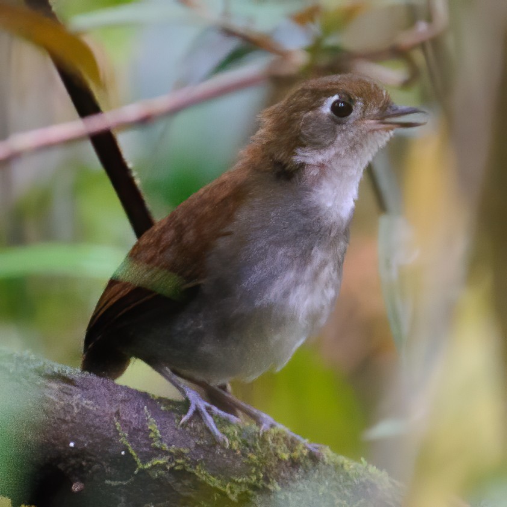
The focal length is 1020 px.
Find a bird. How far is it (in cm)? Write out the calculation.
Location: (247, 251)
Opposite edges: (114, 378), (379, 86)
Size in pixels = √((379 - 114)² + (378 - 86)²) = 394 px
Actual size ≈ 13.5 cm
Depth = focal length × actual size / size in pixels = 1020 × 13.5 / 394 = 34.9 cm
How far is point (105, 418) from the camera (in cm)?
29.6
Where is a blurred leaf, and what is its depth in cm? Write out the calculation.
Location: (392, 274)
Opposite edges: (391, 215), (399, 350)
Size in pixels = √((399 - 391)² + (350 - 215)²) = 135 px
Actual size ≈ 5.0 cm
Depth = focal length × actual size / size in pixels = 1020 × 5.0 / 135 = 37.8 cm
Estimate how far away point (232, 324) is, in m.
0.339
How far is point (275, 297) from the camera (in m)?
0.339
